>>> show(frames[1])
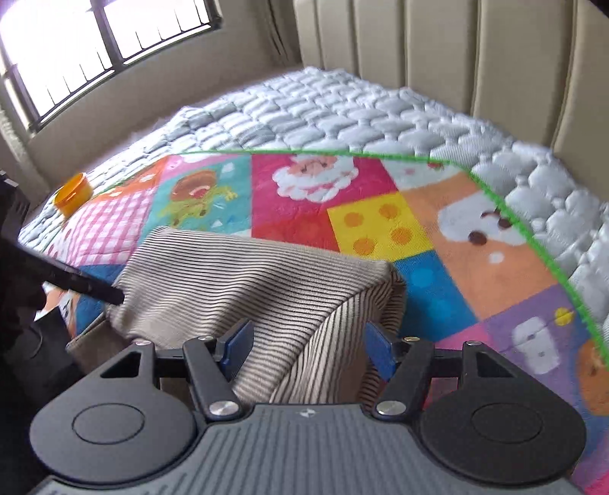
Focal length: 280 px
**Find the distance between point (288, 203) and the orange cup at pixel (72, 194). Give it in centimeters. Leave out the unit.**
58.5

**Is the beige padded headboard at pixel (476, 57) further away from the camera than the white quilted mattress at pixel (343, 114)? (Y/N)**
N.

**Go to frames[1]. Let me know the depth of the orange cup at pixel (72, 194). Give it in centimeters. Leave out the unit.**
51.4

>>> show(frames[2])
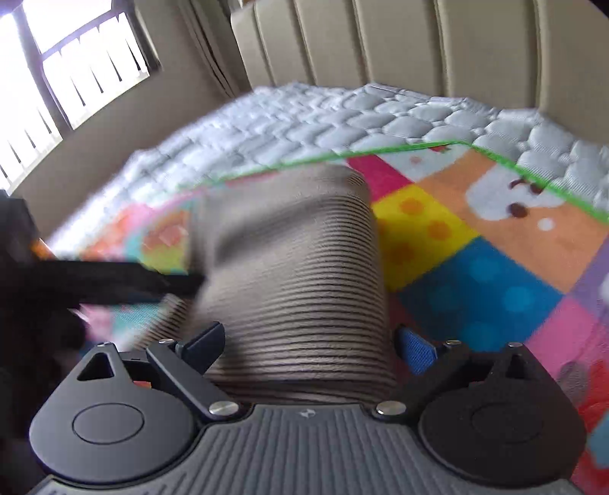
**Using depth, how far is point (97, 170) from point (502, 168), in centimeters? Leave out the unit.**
177.3

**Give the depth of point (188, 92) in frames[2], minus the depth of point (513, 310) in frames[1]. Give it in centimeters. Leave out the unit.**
119.4

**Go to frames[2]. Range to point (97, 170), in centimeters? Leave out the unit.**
123.8

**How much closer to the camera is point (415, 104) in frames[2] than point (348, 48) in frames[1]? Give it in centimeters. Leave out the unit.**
20.3

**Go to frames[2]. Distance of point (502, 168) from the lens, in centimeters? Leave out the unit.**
24.8

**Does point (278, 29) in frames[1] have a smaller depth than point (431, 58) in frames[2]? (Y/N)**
N.

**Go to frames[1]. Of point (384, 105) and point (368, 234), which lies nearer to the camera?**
point (368, 234)

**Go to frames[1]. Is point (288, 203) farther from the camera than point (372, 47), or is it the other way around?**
point (372, 47)

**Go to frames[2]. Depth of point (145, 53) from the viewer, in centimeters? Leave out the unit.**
114.5

